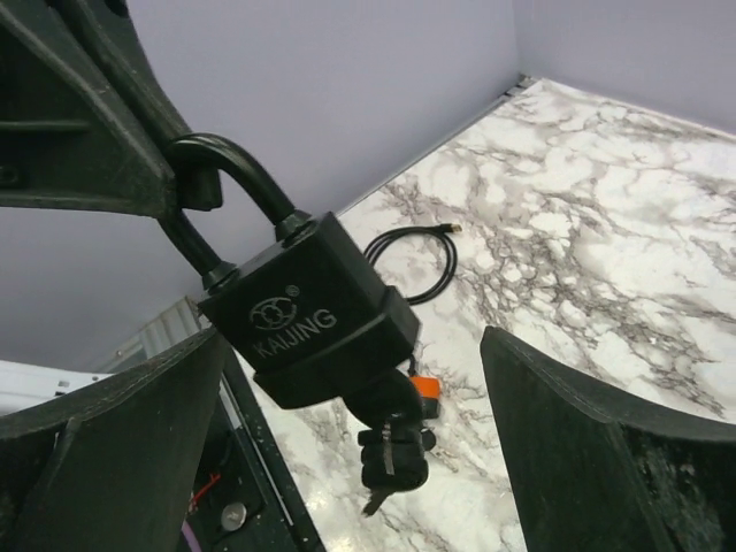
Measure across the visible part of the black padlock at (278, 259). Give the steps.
Real size: about 5.0 cm
Edges: (209, 318), (332, 215)
Size in pixels = sqrt((332 - 209)^2 + (318 - 215)^2) = 160 px
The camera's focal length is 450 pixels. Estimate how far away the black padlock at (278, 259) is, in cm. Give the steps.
Depth = focal length * real size / size in pixels = 450 * 5.0 / 160 = 14.1 cm
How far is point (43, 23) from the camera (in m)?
0.126
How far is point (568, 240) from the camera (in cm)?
58.1
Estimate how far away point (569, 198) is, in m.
0.623
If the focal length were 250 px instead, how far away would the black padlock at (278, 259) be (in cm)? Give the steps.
Depth = focal length * real size / size in pixels = 250 * 5.0 / 160 = 7.8 cm
